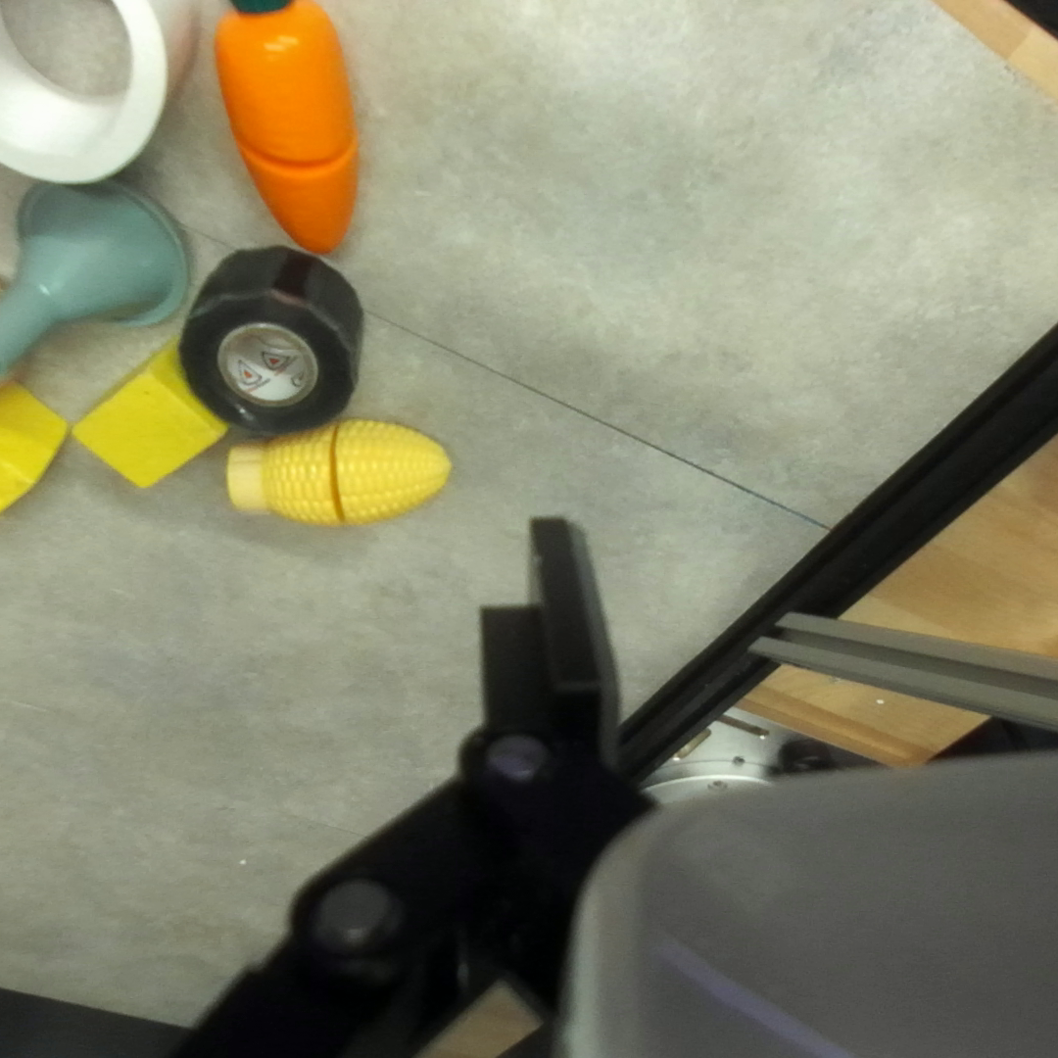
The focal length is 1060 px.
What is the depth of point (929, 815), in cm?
7.8
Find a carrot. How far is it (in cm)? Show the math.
Location: (294, 128)
Edges: (234, 139), (353, 115)
Size in the image = √((353 - 234)² + (139 - 115)²) = 121 px
Physical size ≈ 3.3 cm
Distance = focal length × physical size / size in the image = 1060 × 3.3 / 121 = 28.9 cm
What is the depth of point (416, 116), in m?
0.31
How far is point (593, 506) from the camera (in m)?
0.42
